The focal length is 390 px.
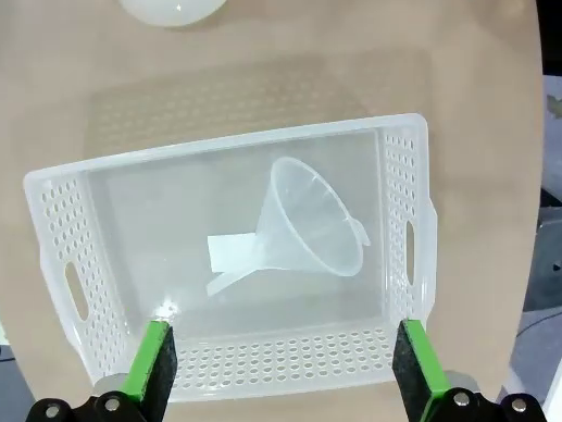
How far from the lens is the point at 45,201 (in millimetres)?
263

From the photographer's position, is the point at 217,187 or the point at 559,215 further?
the point at 559,215

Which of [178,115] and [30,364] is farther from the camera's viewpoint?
[30,364]

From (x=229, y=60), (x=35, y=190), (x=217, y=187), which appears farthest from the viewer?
(x=217, y=187)

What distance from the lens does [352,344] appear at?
34.4 centimetres

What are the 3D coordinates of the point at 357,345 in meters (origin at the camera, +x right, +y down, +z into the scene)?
(0.071, 0.123, 0.341)

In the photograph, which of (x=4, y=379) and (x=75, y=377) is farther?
(x=4, y=379)

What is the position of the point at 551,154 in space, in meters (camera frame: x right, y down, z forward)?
(0.982, -0.214, 1.178)

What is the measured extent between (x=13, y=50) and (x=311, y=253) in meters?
0.34

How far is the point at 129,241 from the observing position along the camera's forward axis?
0.34 meters

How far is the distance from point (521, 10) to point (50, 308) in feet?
1.84

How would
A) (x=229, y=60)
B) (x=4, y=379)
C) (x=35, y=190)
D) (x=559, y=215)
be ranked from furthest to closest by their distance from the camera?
(x=4, y=379)
(x=559, y=215)
(x=229, y=60)
(x=35, y=190)

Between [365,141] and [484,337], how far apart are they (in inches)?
10.14

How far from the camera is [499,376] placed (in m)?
0.40

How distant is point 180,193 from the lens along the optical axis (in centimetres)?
33.1

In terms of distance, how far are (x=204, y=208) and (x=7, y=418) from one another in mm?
2061

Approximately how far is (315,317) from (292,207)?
112 millimetres

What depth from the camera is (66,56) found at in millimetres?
294

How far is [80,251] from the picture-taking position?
308 millimetres

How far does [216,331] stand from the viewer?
370 mm

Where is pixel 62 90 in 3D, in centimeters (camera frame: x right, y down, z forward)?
(-19.4, -11.0, 30.2)

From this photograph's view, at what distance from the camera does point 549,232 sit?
82.8 cm

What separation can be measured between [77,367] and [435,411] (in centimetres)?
42.1
